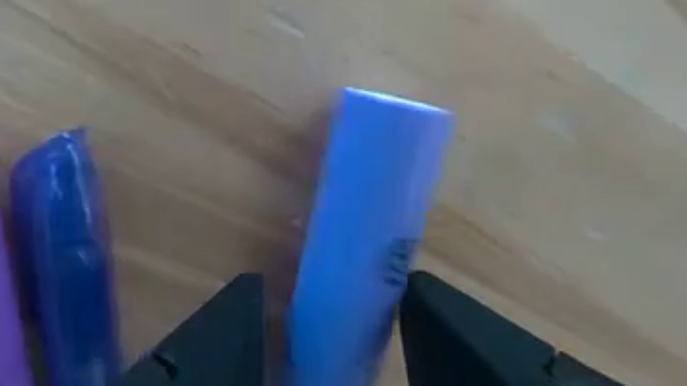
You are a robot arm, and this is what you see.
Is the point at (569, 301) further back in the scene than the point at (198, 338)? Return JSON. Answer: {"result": true}
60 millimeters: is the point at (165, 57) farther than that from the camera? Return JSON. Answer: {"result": true}
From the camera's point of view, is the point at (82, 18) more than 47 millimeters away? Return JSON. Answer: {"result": true}
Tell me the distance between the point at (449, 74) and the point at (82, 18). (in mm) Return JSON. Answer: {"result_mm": 62}
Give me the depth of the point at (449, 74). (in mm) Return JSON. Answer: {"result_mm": 112}
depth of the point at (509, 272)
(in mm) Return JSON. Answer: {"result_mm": 124}
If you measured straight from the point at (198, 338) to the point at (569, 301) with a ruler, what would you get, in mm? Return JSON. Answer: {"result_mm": 81}
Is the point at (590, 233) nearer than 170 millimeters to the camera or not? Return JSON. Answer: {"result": true}
